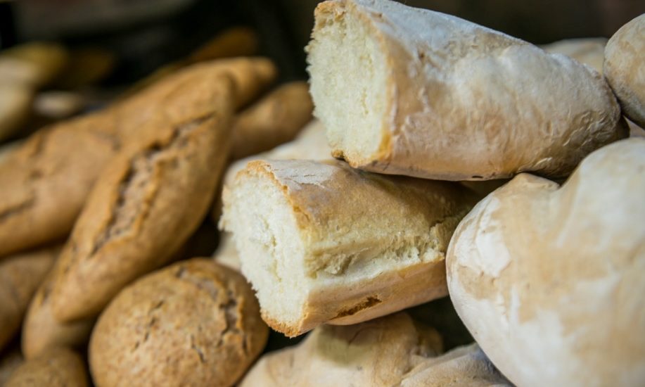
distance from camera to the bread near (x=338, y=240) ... 40.6 cm.
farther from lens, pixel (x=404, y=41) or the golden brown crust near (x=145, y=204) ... The golden brown crust near (x=145, y=204).
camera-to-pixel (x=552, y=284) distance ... 37.2 cm.
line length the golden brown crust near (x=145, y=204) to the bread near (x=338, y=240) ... 17.8 cm.
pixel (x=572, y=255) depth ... 36.8 cm.
